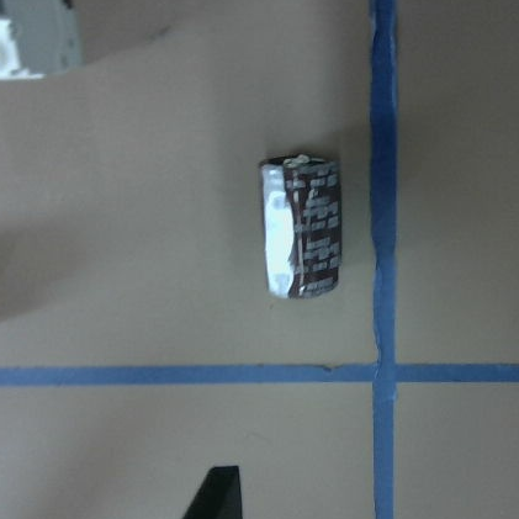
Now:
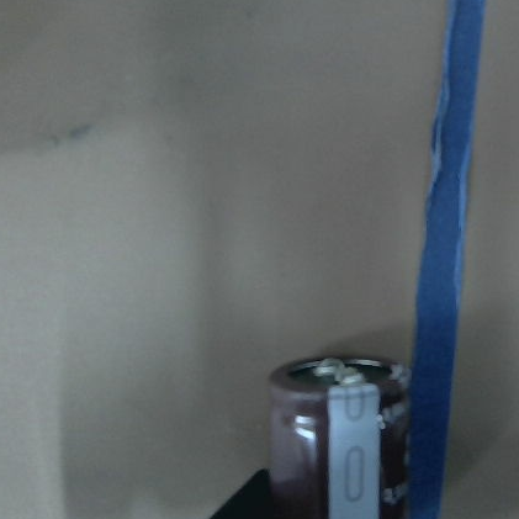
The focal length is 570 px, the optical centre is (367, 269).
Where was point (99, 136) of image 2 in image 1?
[175, 32]
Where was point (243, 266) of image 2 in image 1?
[265, 103]
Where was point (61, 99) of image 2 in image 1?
[151, 12]
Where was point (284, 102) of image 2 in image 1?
out of view
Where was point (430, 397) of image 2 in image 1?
[384, 174]
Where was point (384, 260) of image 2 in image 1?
[347, 92]
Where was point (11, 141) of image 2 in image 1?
[130, 41]
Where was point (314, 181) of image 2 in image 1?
[300, 46]
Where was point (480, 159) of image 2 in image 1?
[401, 20]
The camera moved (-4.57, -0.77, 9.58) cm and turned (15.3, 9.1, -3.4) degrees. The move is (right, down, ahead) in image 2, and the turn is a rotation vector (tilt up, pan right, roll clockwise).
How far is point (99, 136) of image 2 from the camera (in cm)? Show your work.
Match in image 1: (175, 32)
Lens distortion: small
Without the rotation = (175, 32) rotated by (-15.3, -9.1, 3.4) degrees = (97, 174)
Disparity in y = 174 - 136 = 38 px
Pixels from centre = 174 - 269 = -95 px
Depth = (focal length · move down - pixels from centre · move ahead) / disparity = (570 · (-0.77) - (-95) · 9.58) / 38 = (-438.9 - (-910.1)) / 38 = 471.2 / 38 = 12.4 cm
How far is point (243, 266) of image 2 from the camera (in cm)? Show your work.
Match in image 1: (265, 103)
Lens distortion: small
Without the rotation = (265, 103) rotated by (-15.3, -9.1, 3.4) degrees = (180, 248)
Disparity in x = 180 - 243 = -63 px
Pixels from centre = 180 - 367 = -187 px
Depth = (focal length · move right - pixels from centre · move ahead) / disparity = (570 · (-4.57) - (-187) · 9.58) / (-63) = (-2604.9 - (-1791.46)) / (-63) = -813.44 / (-63) = 12.9 cm
